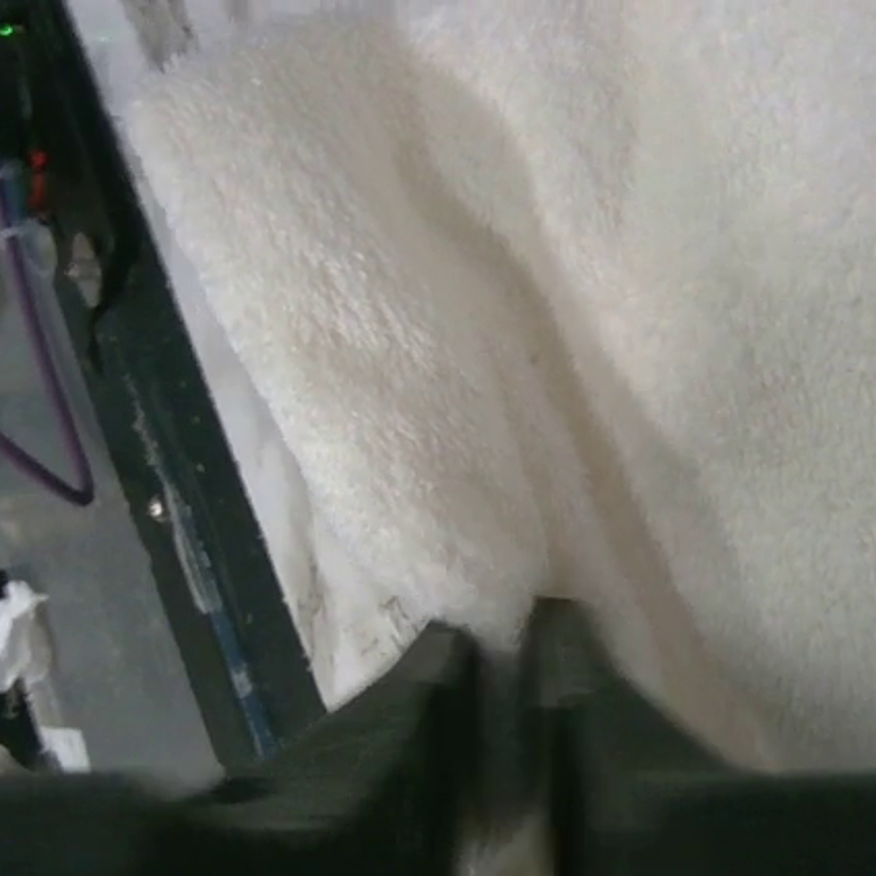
| the white towel @ (821, 329) L-R distance from jaws | right by 46 millimeters |
| TCP to the white towel @ (821, 329) along tool axis | 19 millimeters |
